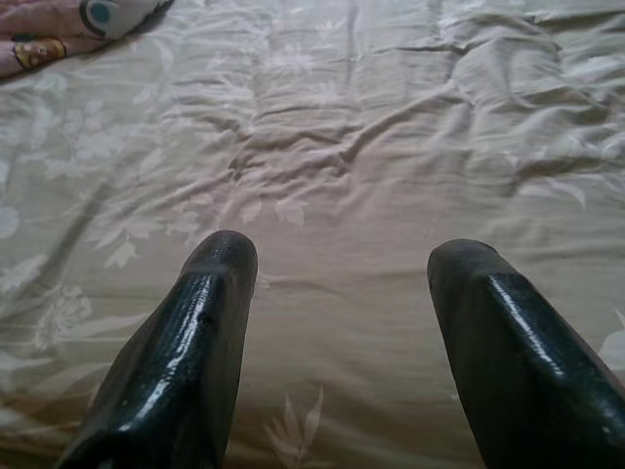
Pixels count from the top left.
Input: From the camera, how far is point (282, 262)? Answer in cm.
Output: 37.0 cm.
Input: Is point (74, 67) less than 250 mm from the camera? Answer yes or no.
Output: No
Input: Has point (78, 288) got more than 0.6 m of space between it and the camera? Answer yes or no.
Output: No
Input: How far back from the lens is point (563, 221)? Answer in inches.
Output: Its depth is about 14.5 in.
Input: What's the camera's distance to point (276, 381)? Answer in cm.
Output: I'd estimate 30.8 cm.
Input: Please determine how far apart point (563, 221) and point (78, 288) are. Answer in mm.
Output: Around 464 mm, point to point.
